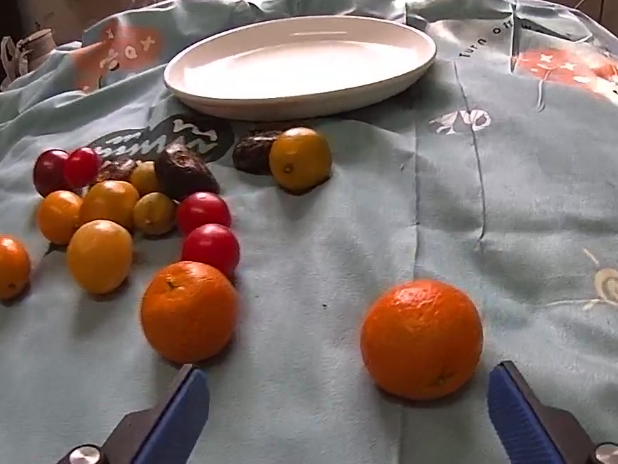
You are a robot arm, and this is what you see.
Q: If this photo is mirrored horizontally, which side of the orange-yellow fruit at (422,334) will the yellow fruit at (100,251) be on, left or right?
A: right
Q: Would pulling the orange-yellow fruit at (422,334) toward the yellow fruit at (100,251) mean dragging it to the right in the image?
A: no
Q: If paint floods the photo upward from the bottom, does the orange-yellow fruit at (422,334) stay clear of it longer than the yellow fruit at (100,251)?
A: no
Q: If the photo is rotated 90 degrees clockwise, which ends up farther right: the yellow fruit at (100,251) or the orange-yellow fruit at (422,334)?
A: the yellow fruit
